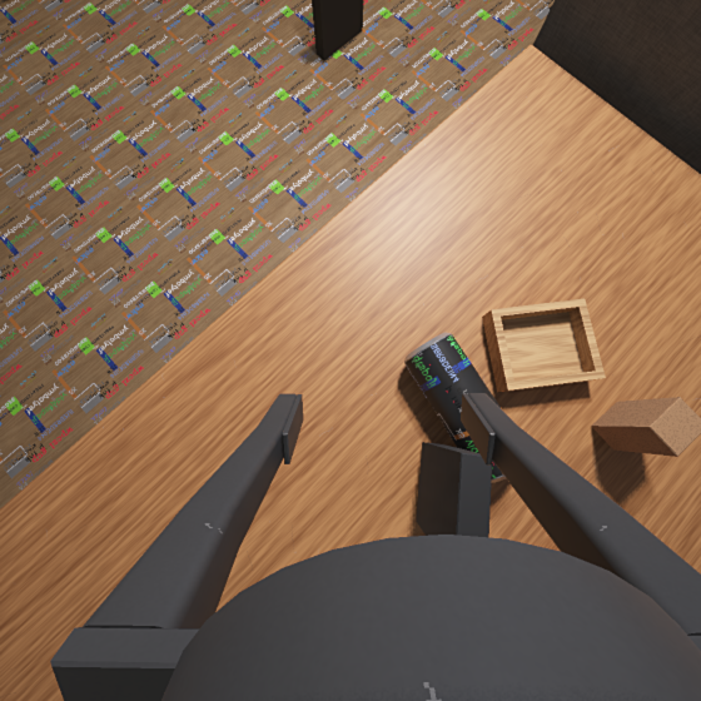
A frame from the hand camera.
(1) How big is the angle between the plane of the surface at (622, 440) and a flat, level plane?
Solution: About 90°
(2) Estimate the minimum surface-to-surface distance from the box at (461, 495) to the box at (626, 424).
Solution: About 0.150 metres
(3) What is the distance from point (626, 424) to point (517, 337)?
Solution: About 0.119 metres
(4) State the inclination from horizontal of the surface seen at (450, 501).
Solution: About 90°
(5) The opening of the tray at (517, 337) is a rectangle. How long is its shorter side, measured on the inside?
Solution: About 0.065 metres
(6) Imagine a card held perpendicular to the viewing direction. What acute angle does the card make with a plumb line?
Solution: About 79°
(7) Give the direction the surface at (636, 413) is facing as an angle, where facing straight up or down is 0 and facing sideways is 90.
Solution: About 90°
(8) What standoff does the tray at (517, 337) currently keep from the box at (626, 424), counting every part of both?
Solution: About 0.033 metres
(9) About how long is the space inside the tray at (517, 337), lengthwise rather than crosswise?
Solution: About 0.080 metres
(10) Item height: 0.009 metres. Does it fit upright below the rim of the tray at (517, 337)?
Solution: Yes
